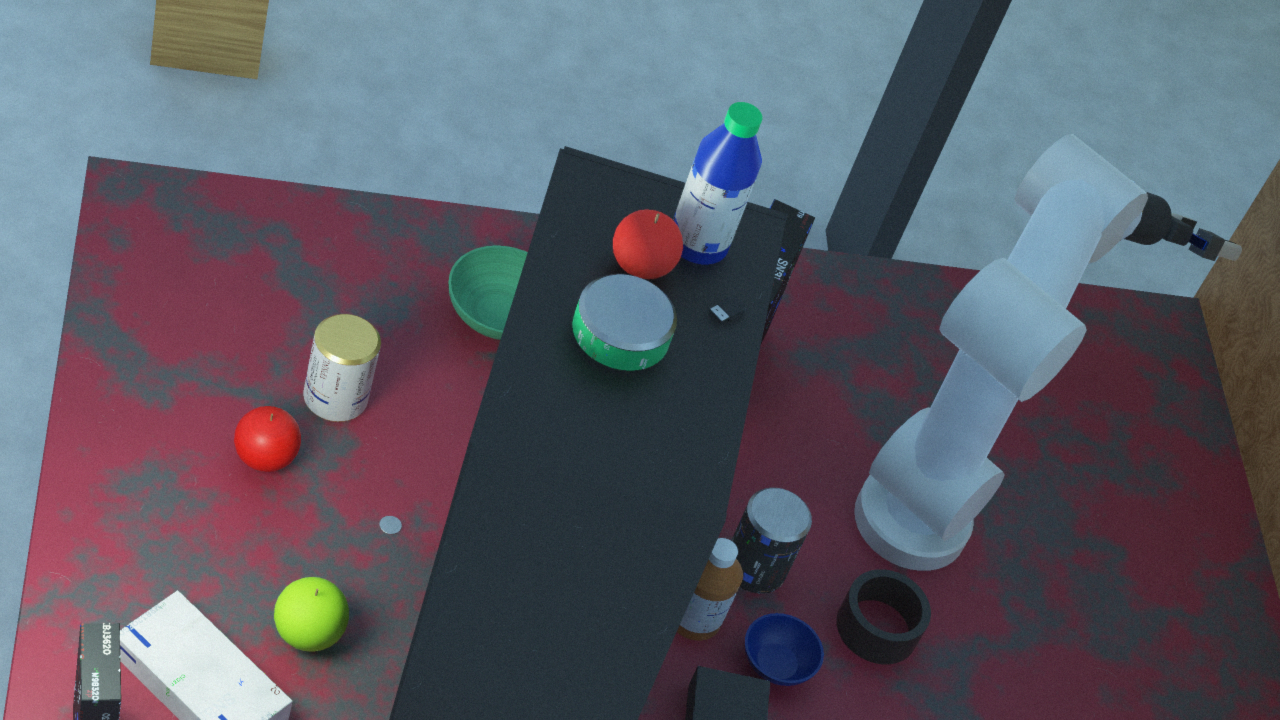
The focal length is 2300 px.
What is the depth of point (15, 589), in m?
3.148
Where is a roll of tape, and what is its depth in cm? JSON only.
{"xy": [893, 596], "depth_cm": 262.0}
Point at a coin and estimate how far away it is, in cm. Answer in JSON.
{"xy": [390, 525], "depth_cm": 254.1}
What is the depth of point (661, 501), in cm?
186.0
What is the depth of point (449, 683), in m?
2.105
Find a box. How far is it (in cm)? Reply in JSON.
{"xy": [98, 673], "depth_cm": 216.4}
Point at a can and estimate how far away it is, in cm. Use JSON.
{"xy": [341, 367], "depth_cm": 254.1}
